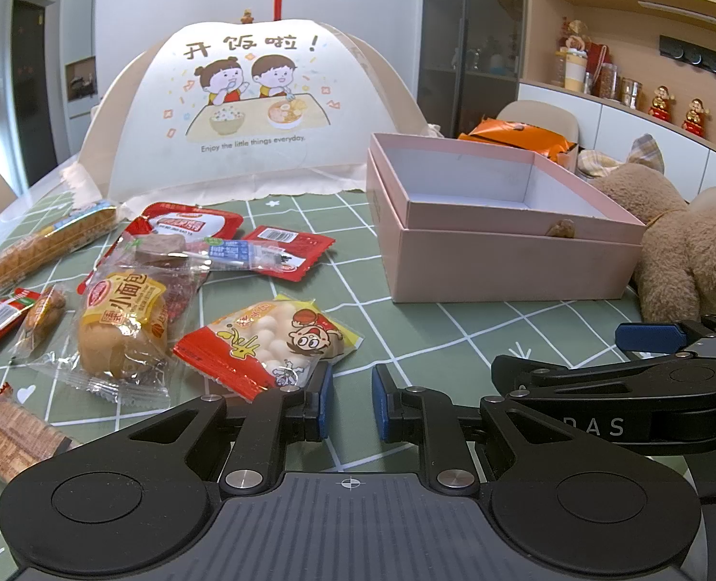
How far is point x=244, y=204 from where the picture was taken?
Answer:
approx. 0.341 m
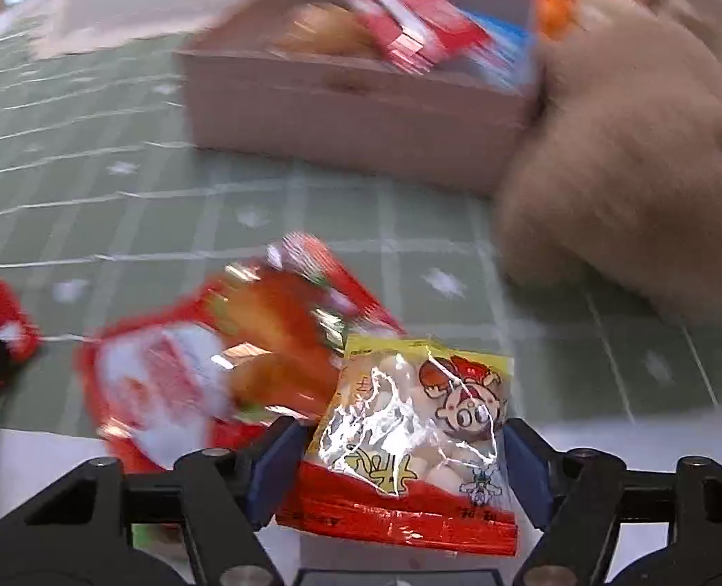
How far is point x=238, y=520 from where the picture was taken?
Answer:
approx. 0.070 m
